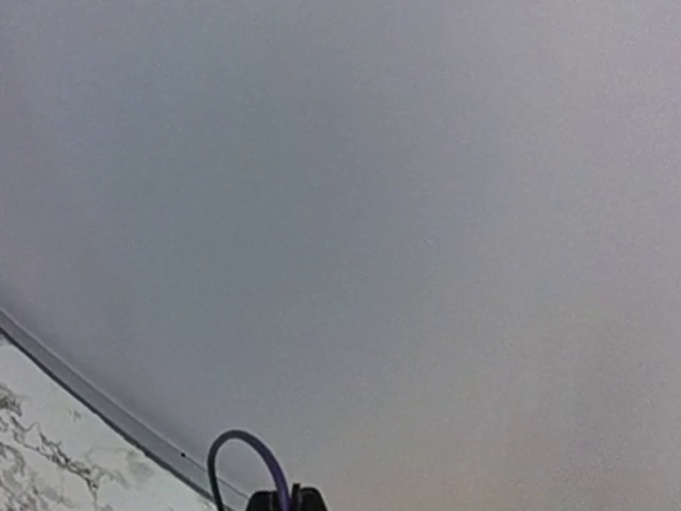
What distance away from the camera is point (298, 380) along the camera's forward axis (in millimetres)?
443

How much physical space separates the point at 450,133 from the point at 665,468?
0.249m

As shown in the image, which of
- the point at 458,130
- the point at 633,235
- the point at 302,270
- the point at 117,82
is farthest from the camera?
the point at 117,82

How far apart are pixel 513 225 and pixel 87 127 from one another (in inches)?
14.84

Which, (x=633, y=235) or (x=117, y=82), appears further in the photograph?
(x=117, y=82)

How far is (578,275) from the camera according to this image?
30.2 cm

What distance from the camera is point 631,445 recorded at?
1.039ft

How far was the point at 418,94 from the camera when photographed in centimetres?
31.3

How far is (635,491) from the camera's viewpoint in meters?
0.325

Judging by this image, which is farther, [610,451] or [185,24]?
[185,24]

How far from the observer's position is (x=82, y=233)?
536 mm

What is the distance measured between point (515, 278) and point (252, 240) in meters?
0.192

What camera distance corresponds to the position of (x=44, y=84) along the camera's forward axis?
0.492 m

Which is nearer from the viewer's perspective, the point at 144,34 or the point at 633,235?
the point at 633,235

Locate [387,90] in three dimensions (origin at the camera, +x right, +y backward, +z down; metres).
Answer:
(0.028, -0.322, -0.095)

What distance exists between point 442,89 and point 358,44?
0.057m

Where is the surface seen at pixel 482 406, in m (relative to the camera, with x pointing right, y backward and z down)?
(0.094, -0.365, 0.100)

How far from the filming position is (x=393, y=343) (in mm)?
383

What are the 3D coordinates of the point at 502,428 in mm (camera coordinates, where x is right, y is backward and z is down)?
(108, -362, 115)

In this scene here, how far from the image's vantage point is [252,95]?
37.1 centimetres

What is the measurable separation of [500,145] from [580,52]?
2.65 inches

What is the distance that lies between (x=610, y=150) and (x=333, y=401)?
0.270 meters

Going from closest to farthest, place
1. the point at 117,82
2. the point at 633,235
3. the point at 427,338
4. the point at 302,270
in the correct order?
the point at 633,235, the point at 427,338, the point at 302,270, the point at 117,82
